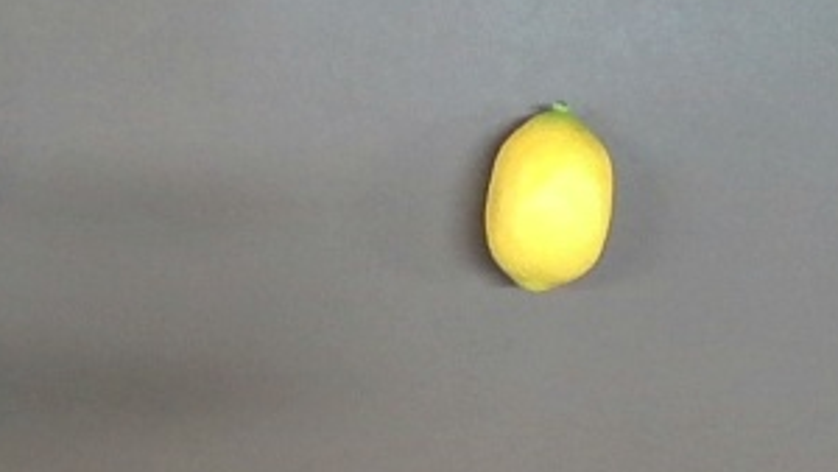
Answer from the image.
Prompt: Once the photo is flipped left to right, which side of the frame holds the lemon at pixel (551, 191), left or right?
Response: Left.

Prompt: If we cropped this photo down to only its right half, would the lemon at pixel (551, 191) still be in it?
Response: Yes.

